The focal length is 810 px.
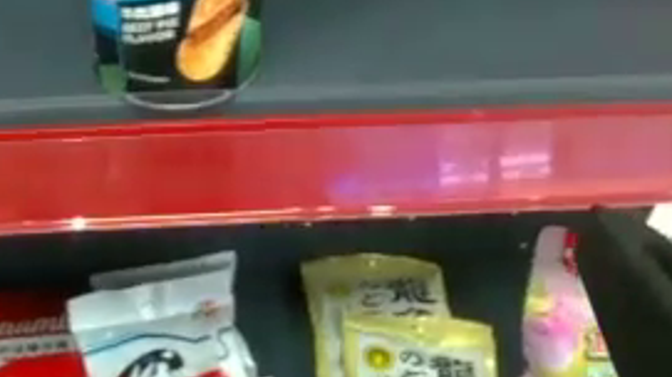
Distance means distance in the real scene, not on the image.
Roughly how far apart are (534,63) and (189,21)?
141mm

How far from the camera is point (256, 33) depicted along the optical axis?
1.013 feet

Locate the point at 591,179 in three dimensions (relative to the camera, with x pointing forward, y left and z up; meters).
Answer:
(0.352, -0.099, 0.002)

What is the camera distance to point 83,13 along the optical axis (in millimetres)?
350

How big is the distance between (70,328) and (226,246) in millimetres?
169

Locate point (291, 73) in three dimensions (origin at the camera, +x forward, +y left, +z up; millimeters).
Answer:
(321, 19, 43)

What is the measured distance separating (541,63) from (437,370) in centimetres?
41.7

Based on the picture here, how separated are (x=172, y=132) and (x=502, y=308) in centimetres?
55.5

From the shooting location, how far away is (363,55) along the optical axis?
33.5 centimetres

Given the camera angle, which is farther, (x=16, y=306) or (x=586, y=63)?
(x=16, y=306)

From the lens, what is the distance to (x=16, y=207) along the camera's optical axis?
294mm

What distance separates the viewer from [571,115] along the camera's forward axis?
0.338 meters

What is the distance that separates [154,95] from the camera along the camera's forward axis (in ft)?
0.975

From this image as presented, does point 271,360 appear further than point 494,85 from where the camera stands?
Yes

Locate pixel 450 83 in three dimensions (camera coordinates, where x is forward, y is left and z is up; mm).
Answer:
(327, -41, 39)

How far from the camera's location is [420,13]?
0.366 metres

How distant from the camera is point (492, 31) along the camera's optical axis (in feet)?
1.182

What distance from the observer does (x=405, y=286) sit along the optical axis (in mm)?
782

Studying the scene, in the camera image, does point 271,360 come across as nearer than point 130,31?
No

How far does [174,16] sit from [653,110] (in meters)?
0.190

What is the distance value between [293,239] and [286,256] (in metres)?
0.019
